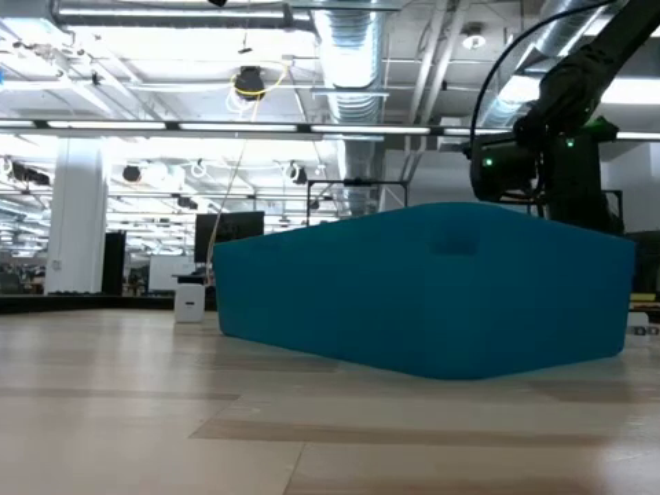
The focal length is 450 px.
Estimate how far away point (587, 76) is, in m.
0.454
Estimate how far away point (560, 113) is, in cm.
46.5
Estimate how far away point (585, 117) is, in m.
0.489
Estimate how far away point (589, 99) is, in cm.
45.1
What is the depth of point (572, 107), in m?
0.457
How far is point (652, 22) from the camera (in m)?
0.452
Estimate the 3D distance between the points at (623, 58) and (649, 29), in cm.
3.6
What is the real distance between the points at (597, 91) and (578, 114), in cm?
2.7
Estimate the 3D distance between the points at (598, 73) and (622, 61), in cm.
4.8
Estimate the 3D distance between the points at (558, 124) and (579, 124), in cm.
2.5
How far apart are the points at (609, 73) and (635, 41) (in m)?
0.046
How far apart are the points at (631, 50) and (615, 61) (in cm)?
3.7
